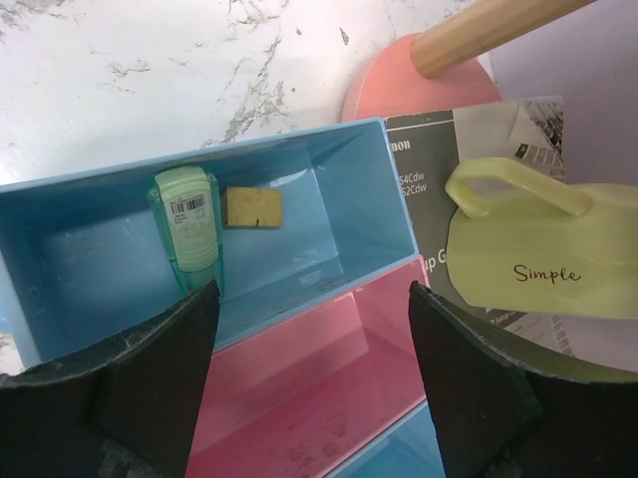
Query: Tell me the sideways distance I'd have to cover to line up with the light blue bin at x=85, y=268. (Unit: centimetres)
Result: The lateral move that lines the hand up with the light blue bin at x=85, y=268 is 10.9 centimetres left.
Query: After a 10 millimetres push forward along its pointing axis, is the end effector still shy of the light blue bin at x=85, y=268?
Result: yes
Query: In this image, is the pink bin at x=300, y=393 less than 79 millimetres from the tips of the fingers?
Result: no
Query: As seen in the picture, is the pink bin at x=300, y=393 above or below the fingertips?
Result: The pink bin at x=300, y=393 appears below the fingertips in the picture.
